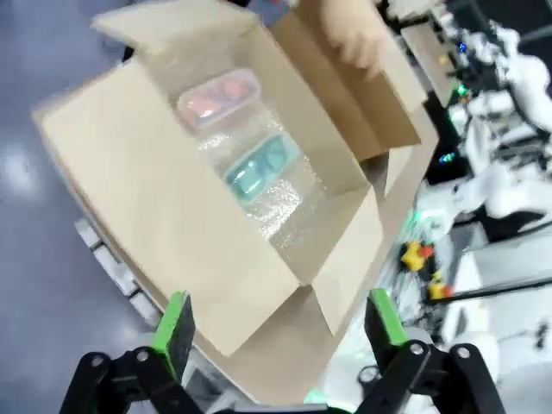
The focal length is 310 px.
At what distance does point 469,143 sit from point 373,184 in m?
1.87

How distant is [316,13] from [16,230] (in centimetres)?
115.7

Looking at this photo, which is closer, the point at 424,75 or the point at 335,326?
the point at 335,326

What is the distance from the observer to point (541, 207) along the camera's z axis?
843 mm

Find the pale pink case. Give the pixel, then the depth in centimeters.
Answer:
(217, 97), 48.4 centimeters

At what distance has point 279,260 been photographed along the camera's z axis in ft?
1.24

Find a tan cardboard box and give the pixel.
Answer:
(185, 234)

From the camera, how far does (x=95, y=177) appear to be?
0.931ft

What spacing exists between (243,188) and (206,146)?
8.8 centimetres

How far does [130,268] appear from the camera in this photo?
1.178 feet

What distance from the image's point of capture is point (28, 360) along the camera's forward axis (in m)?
0.77

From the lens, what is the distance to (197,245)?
330 millimetres

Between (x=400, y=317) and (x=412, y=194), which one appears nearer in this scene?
(x=412, y=194)

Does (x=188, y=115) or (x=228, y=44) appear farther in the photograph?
(x=228, y=44)

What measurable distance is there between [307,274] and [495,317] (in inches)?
62.49

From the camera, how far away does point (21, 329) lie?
78.5 cm

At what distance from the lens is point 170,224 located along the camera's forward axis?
318mm

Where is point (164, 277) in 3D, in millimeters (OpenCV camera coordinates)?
(-118, 69, 311)

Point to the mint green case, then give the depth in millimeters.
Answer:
(260, 168), 484 millimeters

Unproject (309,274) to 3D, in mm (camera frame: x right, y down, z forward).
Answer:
(44, 82, 402)
